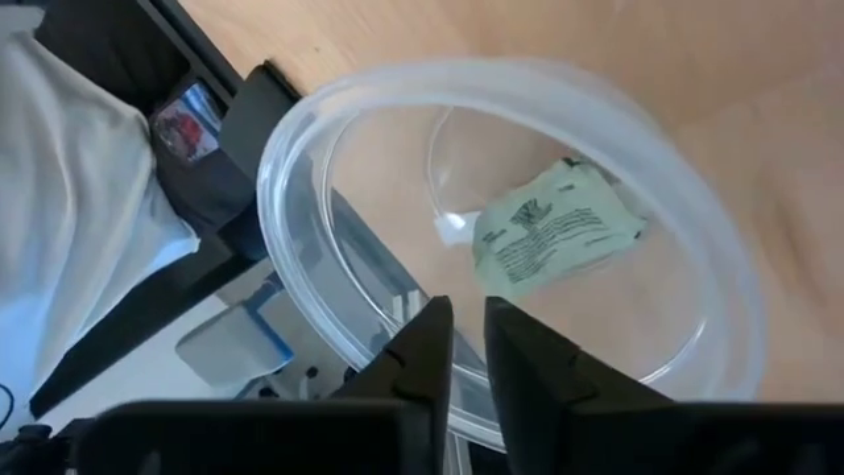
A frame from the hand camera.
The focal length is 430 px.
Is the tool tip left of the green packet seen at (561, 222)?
yes
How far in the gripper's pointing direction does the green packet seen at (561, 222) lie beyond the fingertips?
about 0.9in
